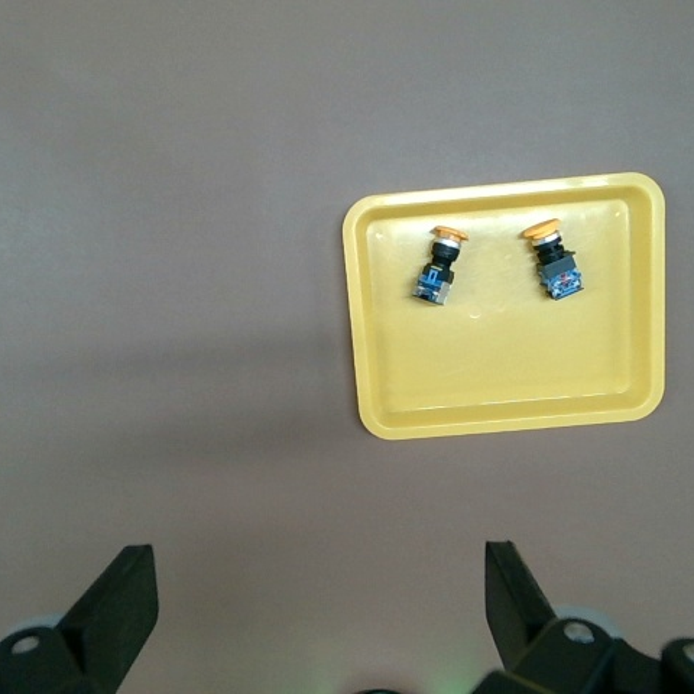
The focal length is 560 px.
Operator: Width of the yellow tray greater than 17 cm?
Robot: Yes
Operator: For this image, determine the depth of the yellow tray. [centimeters]
Robot: 62.6
